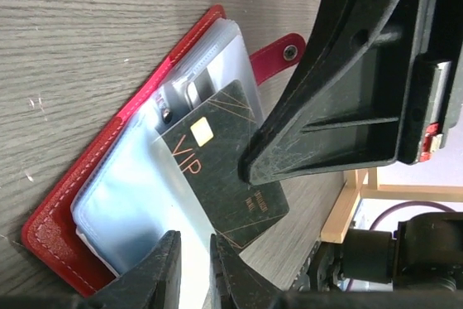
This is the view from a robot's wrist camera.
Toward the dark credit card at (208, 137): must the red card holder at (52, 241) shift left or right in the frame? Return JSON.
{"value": "right"}
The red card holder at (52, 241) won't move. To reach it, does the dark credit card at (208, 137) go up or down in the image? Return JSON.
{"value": "down"}
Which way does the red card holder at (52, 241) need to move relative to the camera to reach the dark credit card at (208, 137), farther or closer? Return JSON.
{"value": "farther"}
